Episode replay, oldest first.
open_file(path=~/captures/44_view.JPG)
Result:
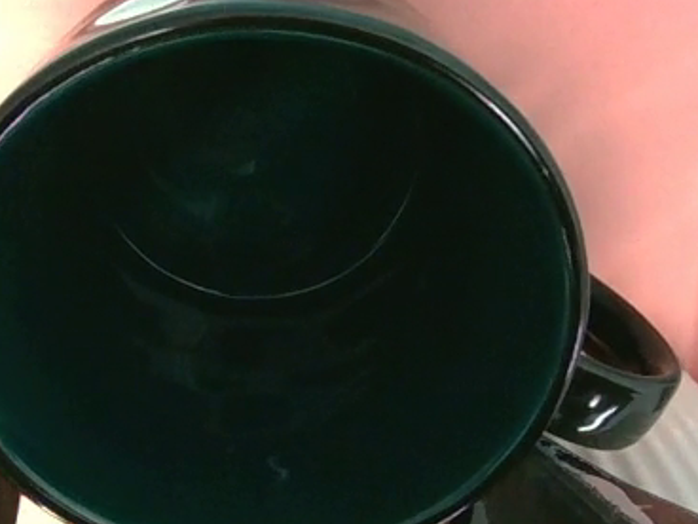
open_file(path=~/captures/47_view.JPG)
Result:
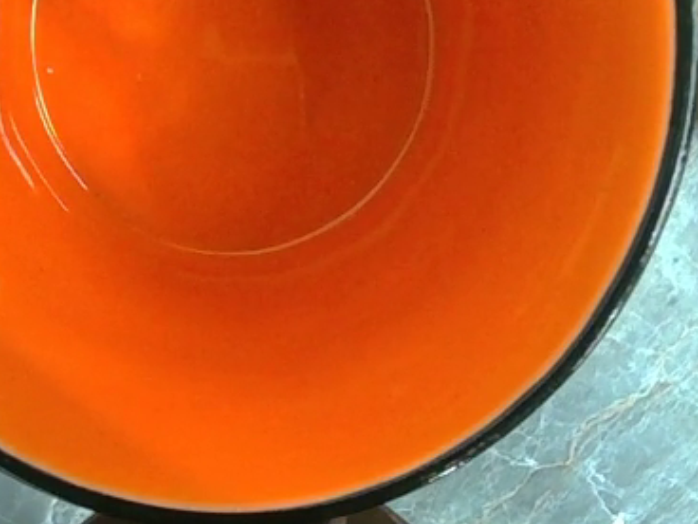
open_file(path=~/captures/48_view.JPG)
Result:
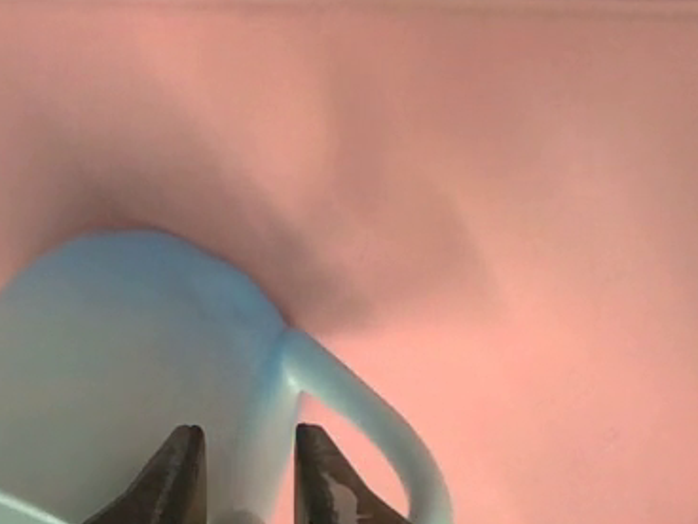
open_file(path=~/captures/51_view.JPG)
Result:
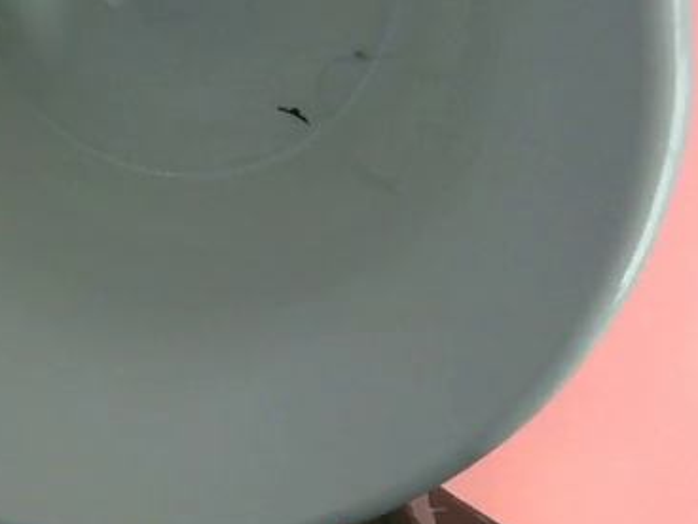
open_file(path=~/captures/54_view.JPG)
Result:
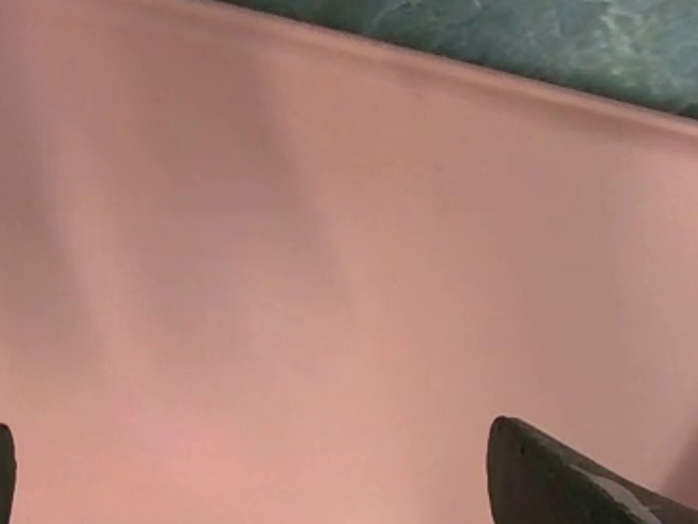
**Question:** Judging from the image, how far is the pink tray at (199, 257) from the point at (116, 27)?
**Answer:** 0.053m

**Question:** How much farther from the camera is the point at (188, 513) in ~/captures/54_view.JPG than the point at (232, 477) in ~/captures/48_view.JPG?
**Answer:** 0.065m

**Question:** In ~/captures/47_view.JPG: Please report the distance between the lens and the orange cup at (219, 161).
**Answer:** 0.155m

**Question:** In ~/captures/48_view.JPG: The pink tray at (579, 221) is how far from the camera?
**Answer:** 0.179m

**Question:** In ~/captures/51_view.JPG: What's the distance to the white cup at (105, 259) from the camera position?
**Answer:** 0.109m

